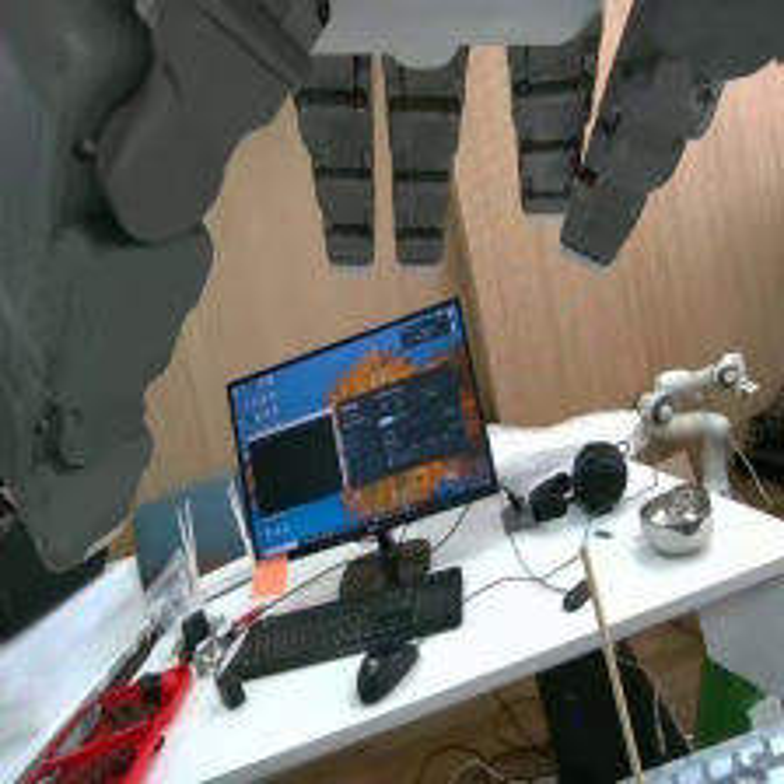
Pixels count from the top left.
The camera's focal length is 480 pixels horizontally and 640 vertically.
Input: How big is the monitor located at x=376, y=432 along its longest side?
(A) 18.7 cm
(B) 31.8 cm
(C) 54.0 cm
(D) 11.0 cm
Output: C
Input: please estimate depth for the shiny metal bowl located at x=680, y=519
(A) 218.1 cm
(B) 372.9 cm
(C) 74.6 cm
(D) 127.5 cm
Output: C
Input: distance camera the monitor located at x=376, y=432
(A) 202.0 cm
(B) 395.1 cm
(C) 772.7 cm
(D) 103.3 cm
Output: D
